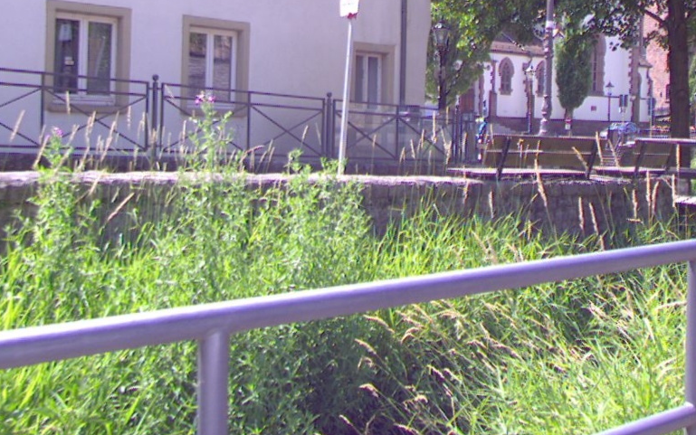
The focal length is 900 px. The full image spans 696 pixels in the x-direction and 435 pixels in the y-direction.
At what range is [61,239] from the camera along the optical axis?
516 centimetres

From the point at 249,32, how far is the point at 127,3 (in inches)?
95.5

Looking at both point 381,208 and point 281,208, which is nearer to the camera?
point 281,208

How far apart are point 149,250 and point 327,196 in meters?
1.29

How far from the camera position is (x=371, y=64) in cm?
1783

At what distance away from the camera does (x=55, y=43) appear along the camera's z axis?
43.9 feet

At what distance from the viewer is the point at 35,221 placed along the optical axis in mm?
5565

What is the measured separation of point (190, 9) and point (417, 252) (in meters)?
8.71

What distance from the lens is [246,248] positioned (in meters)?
6.22

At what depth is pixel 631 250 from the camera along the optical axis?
1021 cm

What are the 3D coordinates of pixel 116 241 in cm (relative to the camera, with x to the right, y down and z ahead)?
(-160, 15, 623)

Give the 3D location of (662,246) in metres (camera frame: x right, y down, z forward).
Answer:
(3.80, 0.32, 11.00)

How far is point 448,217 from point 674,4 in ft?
46.2

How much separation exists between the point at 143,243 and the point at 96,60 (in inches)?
337

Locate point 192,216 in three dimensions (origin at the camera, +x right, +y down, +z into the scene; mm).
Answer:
(-923, -11, 5343)

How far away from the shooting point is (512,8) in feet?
67.4

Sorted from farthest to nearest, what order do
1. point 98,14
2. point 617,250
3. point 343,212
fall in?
1. point 98,14
2. point 617,250
3. point 343,212

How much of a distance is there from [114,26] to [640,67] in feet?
237

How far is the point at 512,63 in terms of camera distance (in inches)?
2818

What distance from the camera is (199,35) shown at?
15231 millimetres

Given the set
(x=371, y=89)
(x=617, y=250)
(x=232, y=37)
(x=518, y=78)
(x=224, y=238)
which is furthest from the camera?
(x=518, y=78)

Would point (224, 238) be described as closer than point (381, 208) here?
Yes

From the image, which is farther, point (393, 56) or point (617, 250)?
point (393, 56)
